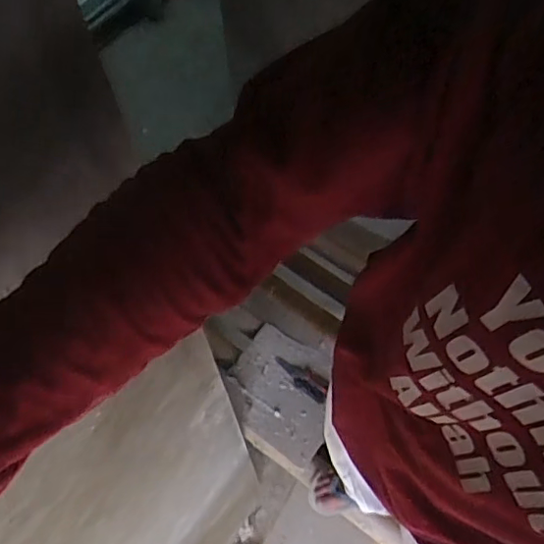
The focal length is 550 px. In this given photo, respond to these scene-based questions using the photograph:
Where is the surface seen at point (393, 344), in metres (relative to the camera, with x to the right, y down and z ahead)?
(0.093, 0.055, 0.423)

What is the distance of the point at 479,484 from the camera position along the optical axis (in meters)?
0.406

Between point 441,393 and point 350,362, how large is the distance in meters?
0.173

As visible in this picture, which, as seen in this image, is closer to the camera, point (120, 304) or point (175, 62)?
point (120, 304)

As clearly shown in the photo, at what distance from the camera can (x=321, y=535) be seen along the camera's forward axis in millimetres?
1428

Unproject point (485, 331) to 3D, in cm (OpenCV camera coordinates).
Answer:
(11.8, 3.3, 30.4)

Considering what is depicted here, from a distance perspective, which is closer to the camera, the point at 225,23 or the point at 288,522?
the point at 225,23

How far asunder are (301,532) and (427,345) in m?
1.237

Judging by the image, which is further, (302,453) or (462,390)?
(302,453)

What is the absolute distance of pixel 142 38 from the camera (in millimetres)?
383

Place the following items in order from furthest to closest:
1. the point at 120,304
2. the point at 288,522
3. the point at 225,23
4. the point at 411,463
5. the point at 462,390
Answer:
the point at 288,522
the point at 411,463
the point at 225,23
the point at 462,390
the point at 120,304

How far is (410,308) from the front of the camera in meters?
0.385

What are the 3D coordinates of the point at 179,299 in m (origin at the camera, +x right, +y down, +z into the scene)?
(-0.056, 0.016, 0.333)

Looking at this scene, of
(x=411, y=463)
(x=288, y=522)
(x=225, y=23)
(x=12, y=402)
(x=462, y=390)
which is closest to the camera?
(x=12, y=402)

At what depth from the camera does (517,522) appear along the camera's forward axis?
37.6 cm

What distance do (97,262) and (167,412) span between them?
1.938 ft

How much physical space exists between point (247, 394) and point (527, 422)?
1.276 metres

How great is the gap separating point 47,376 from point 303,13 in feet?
1.055

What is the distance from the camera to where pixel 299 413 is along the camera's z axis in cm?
150.5

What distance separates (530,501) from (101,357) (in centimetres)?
28.6

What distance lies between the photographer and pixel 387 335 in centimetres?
43.2

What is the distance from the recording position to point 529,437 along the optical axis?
0.335m

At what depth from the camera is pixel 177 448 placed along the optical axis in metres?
0.980
